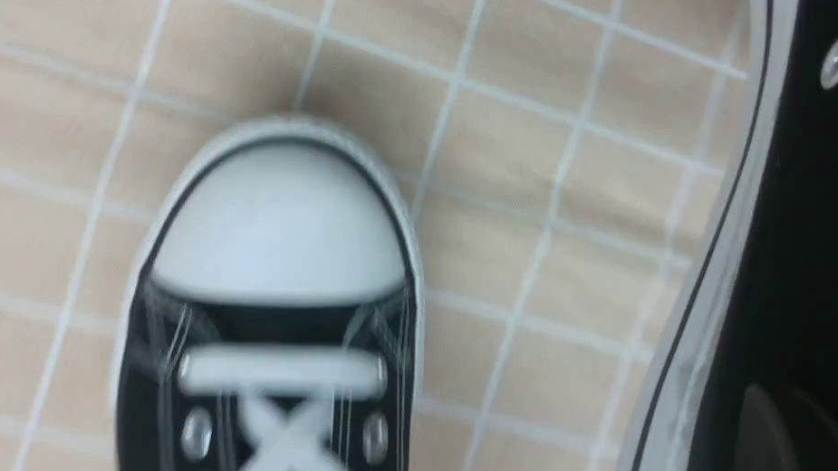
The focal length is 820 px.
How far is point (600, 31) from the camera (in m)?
0.308
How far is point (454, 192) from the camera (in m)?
0.299
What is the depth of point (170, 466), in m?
0.232
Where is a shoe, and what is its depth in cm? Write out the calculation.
Pixel: (267, 366)
Edge pixels: (120, 336), (422, 336)
Size in pixels = 422 - 120 = 302 px
Physical size ≈ 9.2 cm
Distance from the camera = focal length × physical size / size in pixels = 820 × 9.2 / 302 = 25.0 cm
